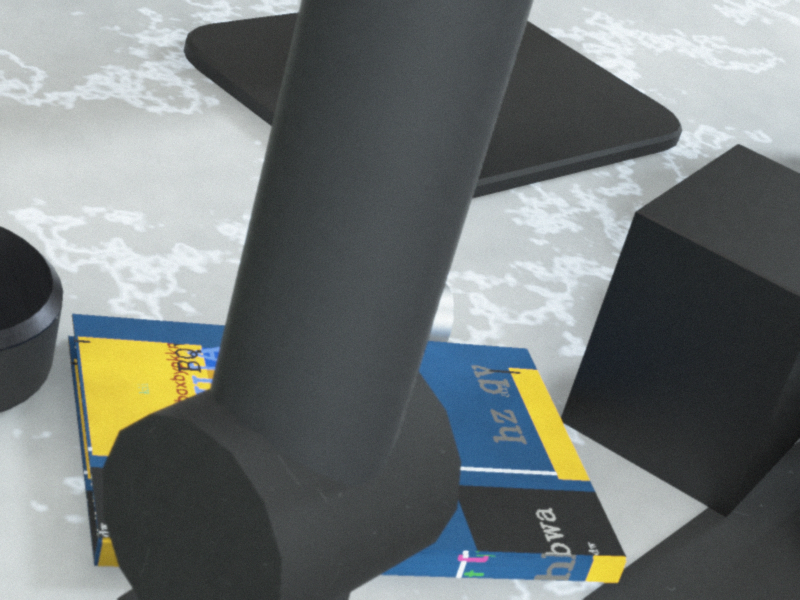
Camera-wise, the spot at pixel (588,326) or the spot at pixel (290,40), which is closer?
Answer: spot at pixel (588,326)
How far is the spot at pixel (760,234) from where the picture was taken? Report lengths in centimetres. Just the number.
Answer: 61.4
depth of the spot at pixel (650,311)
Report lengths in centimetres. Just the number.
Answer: 61.7
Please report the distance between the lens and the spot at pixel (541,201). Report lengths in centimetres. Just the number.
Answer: 80.6
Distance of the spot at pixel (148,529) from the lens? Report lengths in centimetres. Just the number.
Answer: 41.5
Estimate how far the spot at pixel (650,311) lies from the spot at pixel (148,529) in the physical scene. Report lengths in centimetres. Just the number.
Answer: 25.6
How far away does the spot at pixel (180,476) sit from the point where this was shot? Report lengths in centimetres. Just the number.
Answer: 40.1
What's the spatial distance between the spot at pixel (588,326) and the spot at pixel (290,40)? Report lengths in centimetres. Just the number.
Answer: 24.0
